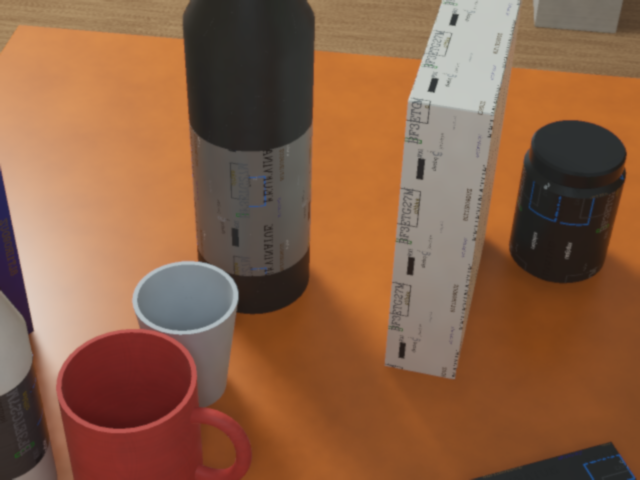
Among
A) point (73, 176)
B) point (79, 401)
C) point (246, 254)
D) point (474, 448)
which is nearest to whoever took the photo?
point (79, 401)

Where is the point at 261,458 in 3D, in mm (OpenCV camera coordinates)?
(-40, 148, 760)

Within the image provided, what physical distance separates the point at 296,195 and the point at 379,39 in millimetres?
1773

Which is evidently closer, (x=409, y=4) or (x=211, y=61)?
(x=211, y=61)

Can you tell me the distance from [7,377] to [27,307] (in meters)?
0.189

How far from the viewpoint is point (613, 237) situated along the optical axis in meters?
0.942

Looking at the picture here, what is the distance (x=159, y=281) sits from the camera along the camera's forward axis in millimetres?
775

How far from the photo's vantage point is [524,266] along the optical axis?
89.8 centimetres

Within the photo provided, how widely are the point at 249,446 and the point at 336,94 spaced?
0.491 metres

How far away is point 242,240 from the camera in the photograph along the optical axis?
0.815 meters

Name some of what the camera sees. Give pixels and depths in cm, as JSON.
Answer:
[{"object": "mug", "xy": [134, 397], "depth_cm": 75.0}, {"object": "jar", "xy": [567, 201], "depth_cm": 83.7}]

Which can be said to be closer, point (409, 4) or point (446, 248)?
point (446, 248)

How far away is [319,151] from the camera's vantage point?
102.4 cm

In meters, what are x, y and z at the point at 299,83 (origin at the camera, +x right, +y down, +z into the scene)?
(-0.014, -0.104, 0.746)

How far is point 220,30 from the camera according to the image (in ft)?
2.333

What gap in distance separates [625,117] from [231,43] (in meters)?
0.506

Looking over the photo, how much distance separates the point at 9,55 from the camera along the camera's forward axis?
113.5 cm

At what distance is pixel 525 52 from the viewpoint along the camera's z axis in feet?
8.184
